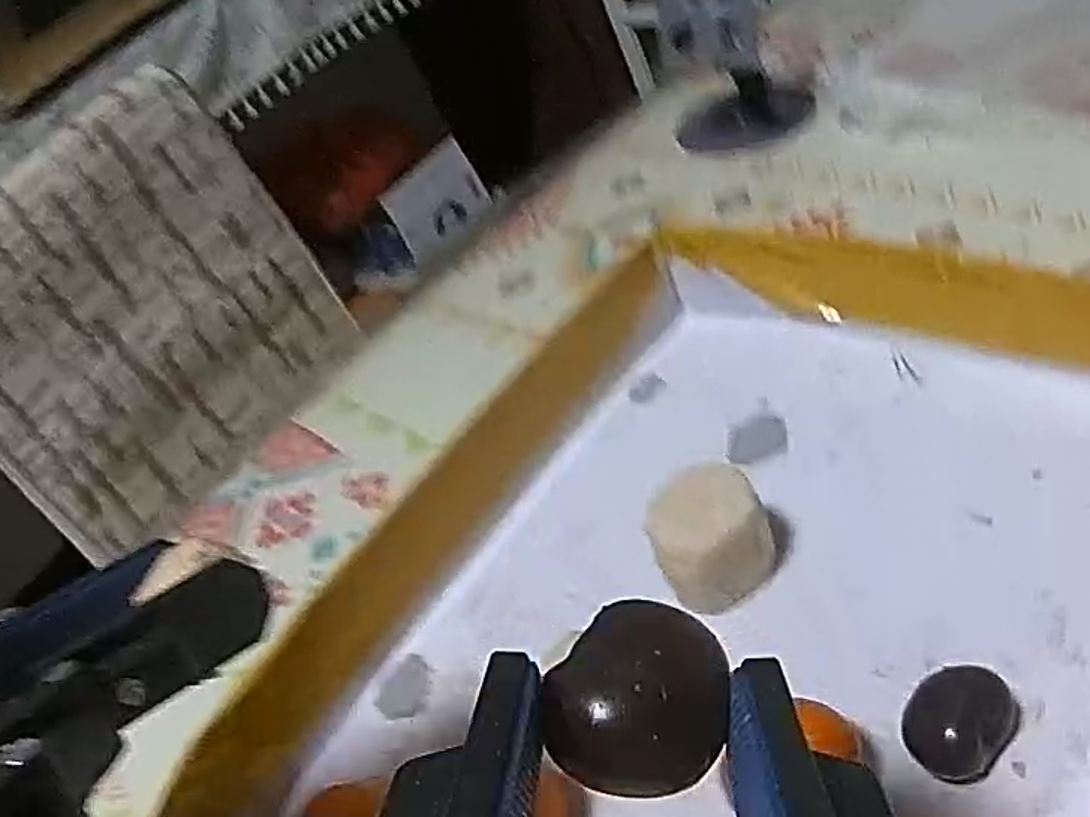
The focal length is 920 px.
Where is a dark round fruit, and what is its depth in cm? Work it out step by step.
Pixel: (634, 714)
Edges: (631, 798), (640, 599)
Size in the image = √((640 − 631)² + (798 − 599)²) = 199 px
Actual size ≈ 2.7 cm
Distance = focal length × actual size / size in the image = 920 × 2.7 / 199 = 12.5 cm
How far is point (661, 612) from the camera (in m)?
0.13
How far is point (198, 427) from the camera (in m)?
0.91
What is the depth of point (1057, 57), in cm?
39.4
